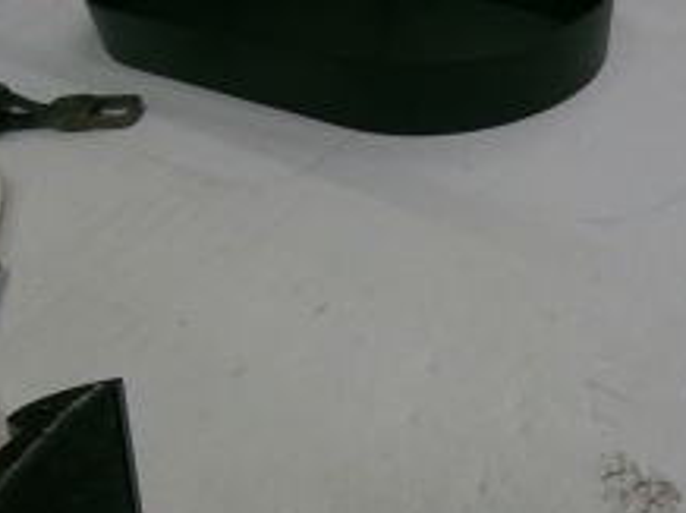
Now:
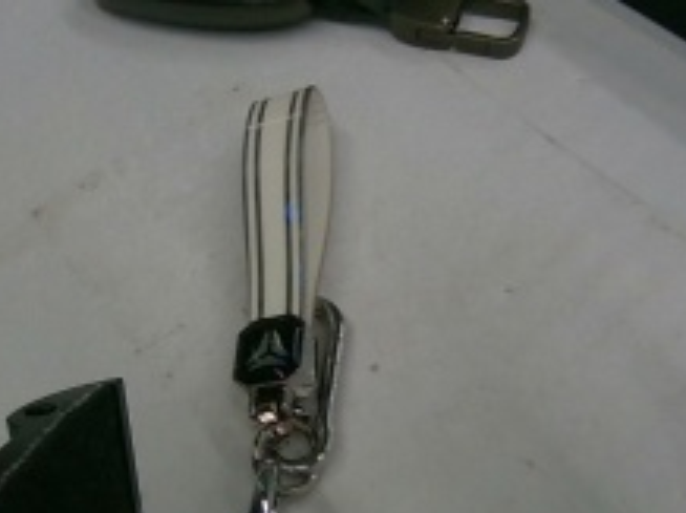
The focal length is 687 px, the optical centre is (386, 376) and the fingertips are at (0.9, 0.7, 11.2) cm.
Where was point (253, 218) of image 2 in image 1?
out of view
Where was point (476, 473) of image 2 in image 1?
[82, 318]
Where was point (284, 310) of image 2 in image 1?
out of view
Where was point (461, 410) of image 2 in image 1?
[76, 292]
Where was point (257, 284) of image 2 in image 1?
out of view
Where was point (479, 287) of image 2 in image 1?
[96, 235]
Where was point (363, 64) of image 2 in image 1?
[34, 148]
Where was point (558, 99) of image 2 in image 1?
[160, 139]
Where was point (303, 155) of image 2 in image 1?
out of view
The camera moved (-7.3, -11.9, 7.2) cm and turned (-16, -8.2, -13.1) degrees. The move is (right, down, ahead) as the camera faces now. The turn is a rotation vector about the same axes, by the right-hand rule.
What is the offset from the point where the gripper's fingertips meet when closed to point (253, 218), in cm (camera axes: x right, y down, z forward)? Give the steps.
In image 1: out of view, so can't triangulate
Depth by eye ≈ 16.9 cm
Right of the camera = (x - centre x) × depth / focal length = (253 - 386) × 16.9 / 687 = -3.3 cm
Down from the camera = (y - centre y) × depth / focal length = (218 - 376) × 16.9 / 687 = -3.9 cm
Offset = (right, down, depth) - fingertips = (-3.3, -3.9, 16.9) - (0.9, 0.7, 11.2) = (-4.2, -4.6, 5.7) cm
If I closed now, would that point be between the fingertips? no
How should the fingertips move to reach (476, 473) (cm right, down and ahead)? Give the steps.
In image 1: (82, 318)
Lens distortion: small
Corrected for the turn = (82, 318) rotated by (16, 8.2, 13.1) degrees = (218, 64)
Parallax in y = 64 - 473 = -409 px
Pixels from centre = 64 - 376 = -312 px
Depth = (focal length × move down - pixels from centre × move ahead) / parallax = (687 × (-11.9) - (-312) × 7.2) / (-409) = (-8175.3 - (-2246.4)) / (-409) = -5928.9 / (-409) = 14.5 cm
Right of the camera = (x - centre x) × depth / focal length = (476 - 386) × 14.5 / 687 = 1.9 cm
Down from the camera = (y - centre y) × depth / focal length = (473 - 376) × 14.5 / 687 = 2.0 cm
Offset = (right, down, depth) - fingertips = (1.9, 2.0, 14.5) - (0.9, 0.7, 11.2) = (1.0, 1.3, 3.3) cm
If I closed now, would that point be between the fingertips? no
